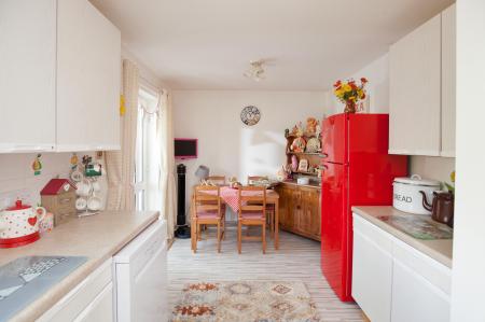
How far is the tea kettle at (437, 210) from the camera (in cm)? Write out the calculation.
Endpoints: (450, 190), (450, 227)
Physical size ≈ 24.7 cm
Size in the image = 227 − 190 = 37 px
Focal length ≈ 240 px
Distance = focal length × physical size ÷ size in the image = 240 × 24.7 ÷ 37 = 160.2 cm
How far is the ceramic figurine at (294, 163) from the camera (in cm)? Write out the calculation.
Endpoints: (294, 154), (294, 172)
Physical size ≈ 30.8 cm
Size in the image = 172 − 154 = 18 px
Distance = focal length × physical size ÷ size in the image = 240 × 30.8 ÷ 18 = 410.7 cm
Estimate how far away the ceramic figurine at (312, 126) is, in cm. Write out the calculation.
Endpoints: (312, 117), (312, 134)
Physical size ≈ 29.1 cm
Size in the image = 134 − 117 = 17 px
Distance = focal length × physical size ÷ size in the image = 240 × 29.1 ÷ 17 = 410.8 cm
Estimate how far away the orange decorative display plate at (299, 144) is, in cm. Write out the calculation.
Endpoints: (298, 136), (298, 152)
Physical size ≈ 27.1 cm
Size in the image = 152 − 136 = 16 px
Distance = focal length × physical size ÷ size in the image = 240 × 27.1 ÷ 16 = 406.5 cm
